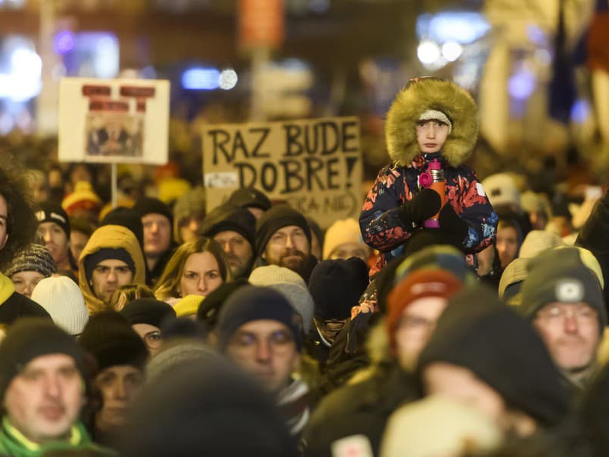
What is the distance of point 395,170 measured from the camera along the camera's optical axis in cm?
1643

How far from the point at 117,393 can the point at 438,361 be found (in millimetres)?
3413

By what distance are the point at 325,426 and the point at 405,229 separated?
400cm

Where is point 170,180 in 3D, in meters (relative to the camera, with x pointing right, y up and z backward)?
(-1.45, 0.51, -35.89)

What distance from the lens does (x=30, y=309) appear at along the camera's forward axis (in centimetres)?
1599

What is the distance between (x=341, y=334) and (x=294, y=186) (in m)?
10.1

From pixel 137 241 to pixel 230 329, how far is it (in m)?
8.55

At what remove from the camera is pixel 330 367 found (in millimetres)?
15247

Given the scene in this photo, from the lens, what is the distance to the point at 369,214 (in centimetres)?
1620

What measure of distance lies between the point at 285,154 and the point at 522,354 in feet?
54.9

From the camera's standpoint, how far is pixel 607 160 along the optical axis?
157ft

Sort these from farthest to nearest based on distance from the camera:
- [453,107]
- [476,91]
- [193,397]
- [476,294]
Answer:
[476,91] > [453,107] > [476,294] > [193,397]

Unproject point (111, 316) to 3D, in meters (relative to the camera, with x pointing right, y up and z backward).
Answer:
(-0.86, -0.39, -14.78)

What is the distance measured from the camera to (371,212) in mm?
16215

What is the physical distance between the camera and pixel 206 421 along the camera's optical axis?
882 centimetres

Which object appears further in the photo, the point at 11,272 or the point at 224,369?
the point at 11,272

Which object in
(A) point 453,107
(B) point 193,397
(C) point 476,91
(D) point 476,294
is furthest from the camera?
(C) point 476,91

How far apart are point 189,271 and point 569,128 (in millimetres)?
34096

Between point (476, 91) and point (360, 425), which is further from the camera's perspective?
point (476, 91)

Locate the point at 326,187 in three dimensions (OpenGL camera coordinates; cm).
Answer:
(18, 33, -2673)

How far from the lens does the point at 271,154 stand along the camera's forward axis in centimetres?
2691

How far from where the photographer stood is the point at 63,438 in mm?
11605

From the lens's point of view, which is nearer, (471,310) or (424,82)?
(471,310)
